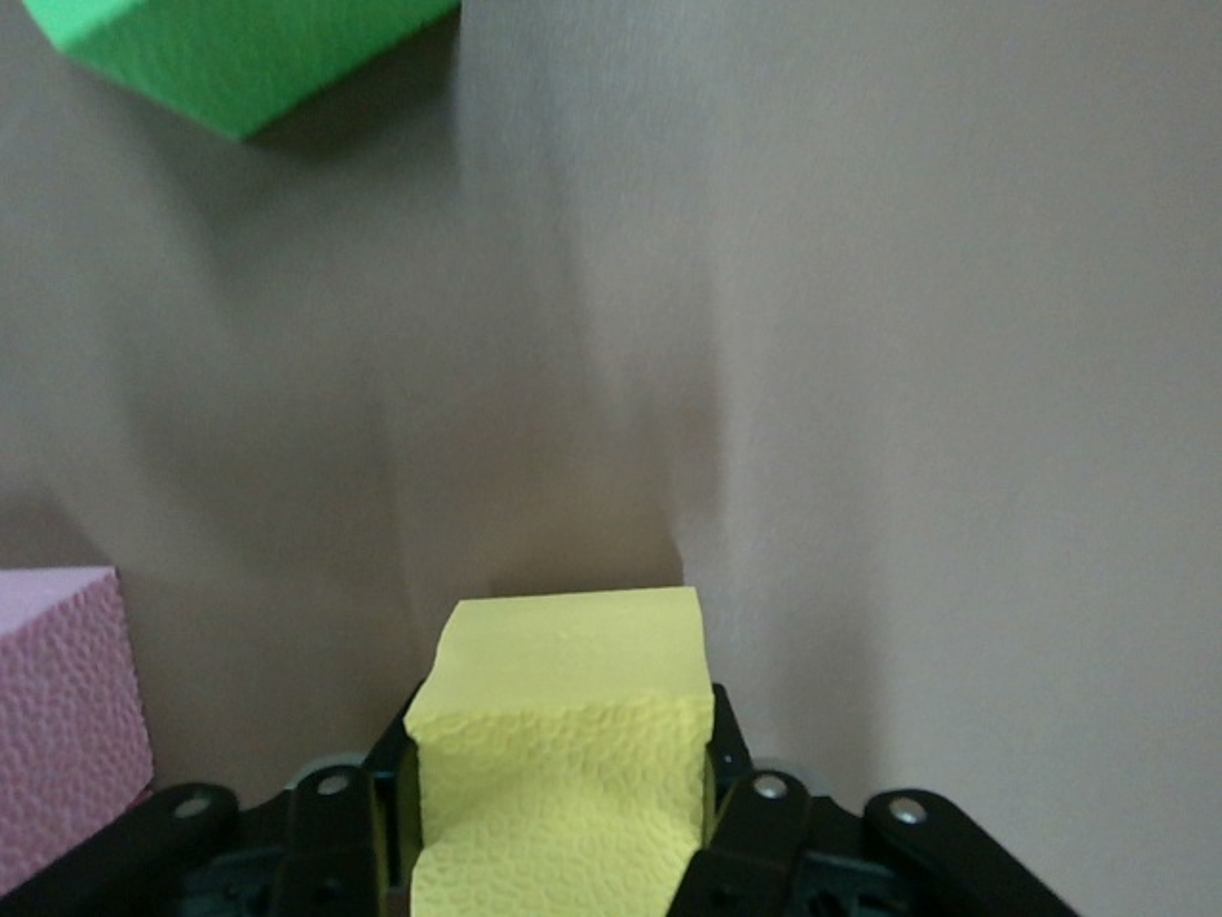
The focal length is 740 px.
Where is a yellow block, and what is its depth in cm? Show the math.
Pixel: (562, 711)
Endpoints: (421, 752), (703, 752)
Apparent size = 703 - 421 = 282 px
True size ≈ 4.8 cm
Distance from the camera = focal length * true size / apparent size = 740 * 4.8 / 282 = 12.6 cm
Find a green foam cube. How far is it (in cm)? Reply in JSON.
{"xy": [231, 65], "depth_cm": 13.4}
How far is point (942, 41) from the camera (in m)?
0.171
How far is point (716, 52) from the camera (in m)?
0.168
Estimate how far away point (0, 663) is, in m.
0.147
